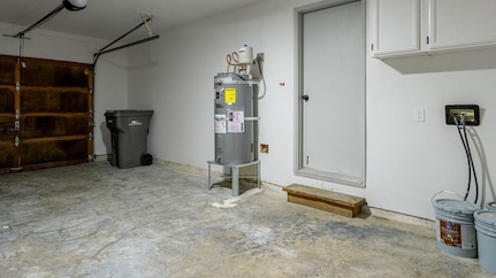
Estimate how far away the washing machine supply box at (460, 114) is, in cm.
256.8
